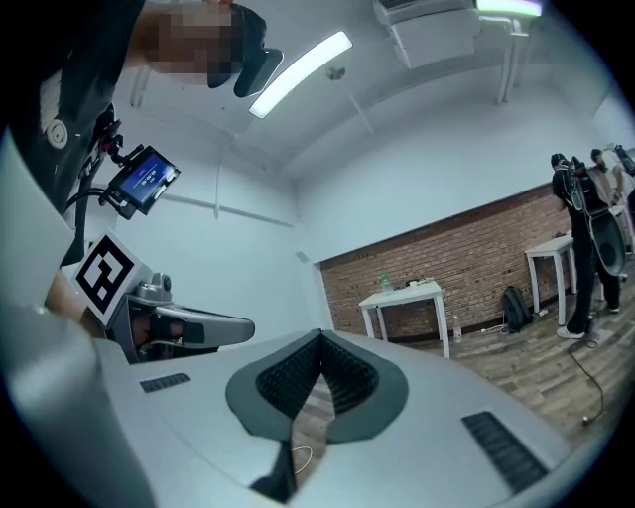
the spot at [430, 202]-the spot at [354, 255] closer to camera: The spot at [430, 202].
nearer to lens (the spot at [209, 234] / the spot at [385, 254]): The spot at [209, 234].
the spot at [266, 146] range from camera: 2.04 metres.
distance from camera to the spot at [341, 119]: 1.74 metres.
